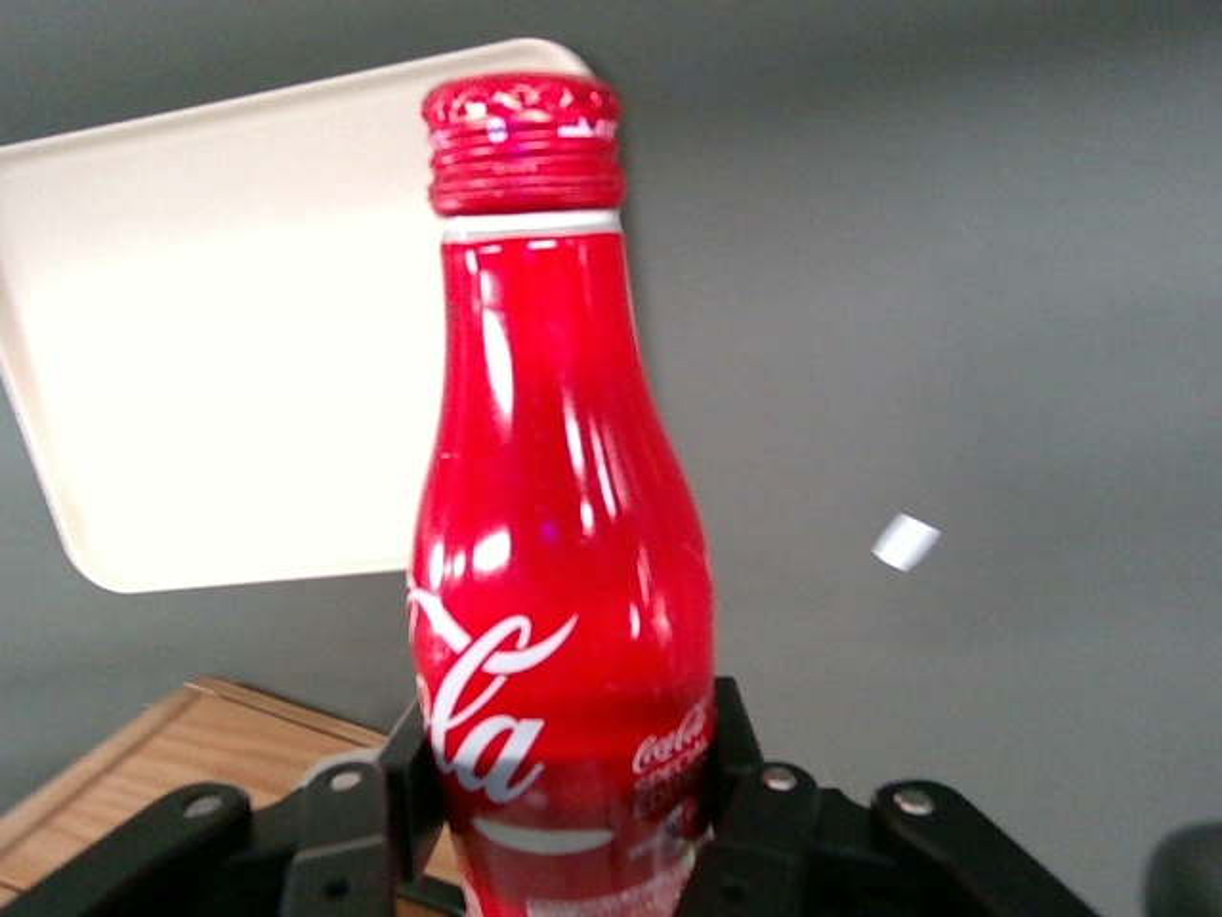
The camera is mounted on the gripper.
(1) Teleop here, how wide is the small white scrap so I can set the jaws in centimeters?
Solution: 2.8 cm
(2) What distance separates the small white scrap from the camera in centimeters?
Solution: 39.8 cm
(3) Would you say the tray or the bottle is farther from the camera?
Solution: the tray
